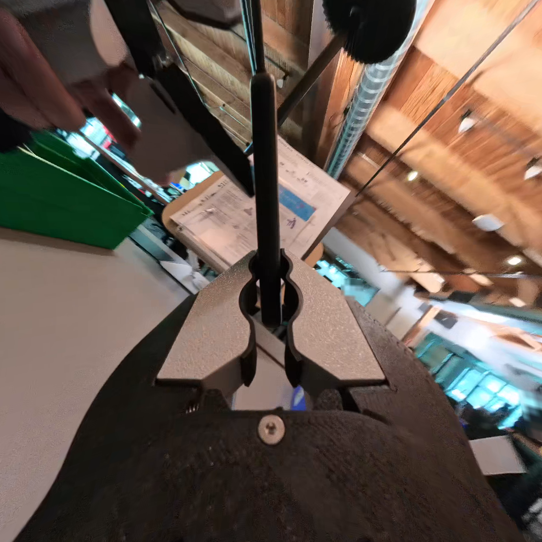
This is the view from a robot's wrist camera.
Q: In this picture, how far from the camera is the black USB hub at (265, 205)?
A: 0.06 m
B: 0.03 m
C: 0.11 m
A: C
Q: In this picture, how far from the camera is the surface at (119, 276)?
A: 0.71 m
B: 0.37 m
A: B
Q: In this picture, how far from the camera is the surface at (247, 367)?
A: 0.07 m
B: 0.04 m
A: A
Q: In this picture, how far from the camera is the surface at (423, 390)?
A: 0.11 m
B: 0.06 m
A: B
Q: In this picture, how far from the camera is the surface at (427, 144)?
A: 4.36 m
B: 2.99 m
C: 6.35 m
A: B
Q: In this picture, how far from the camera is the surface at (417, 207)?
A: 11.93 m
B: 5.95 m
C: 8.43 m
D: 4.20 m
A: D
